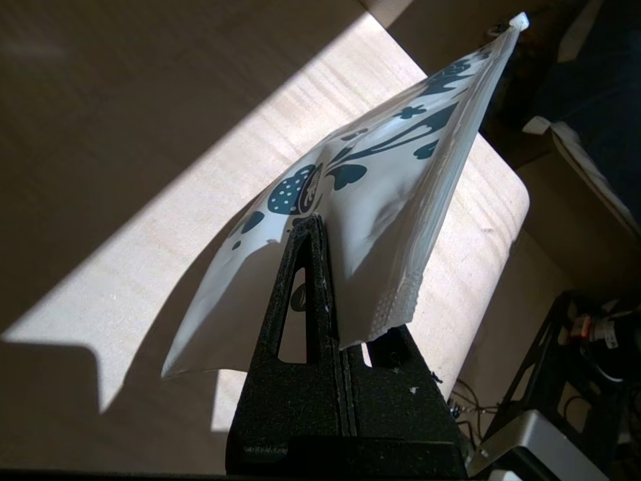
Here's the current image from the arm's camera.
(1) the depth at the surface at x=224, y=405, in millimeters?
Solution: About 189 millimeters.
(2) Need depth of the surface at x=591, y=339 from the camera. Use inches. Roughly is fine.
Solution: Somewhere near 24 inches.
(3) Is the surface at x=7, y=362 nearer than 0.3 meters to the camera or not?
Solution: yes
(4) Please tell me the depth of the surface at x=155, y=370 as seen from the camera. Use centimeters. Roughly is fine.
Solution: 18 centimeters.
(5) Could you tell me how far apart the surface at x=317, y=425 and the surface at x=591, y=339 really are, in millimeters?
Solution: It's about 646 millimeters.
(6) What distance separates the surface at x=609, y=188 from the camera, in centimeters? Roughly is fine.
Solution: It's roughly 118 centimeters from the lens.
